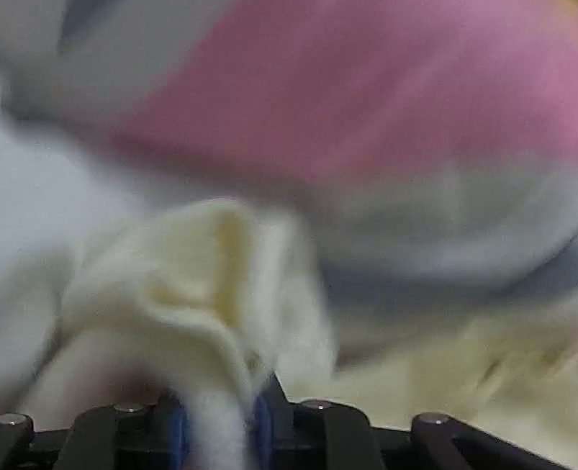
pixel (507, 247) depth from viewpoint (inches) = 10.4
pixel (342, 386) depth from viewpoint (inches) = 10.7
pixel (134, 37) depth from viewpoint (inches) = 9.4
pixel (15, 465) depth from viewpoint (inches) = 2.9
pixel (545, 393) depth from viewpoint (inches) = 11.3
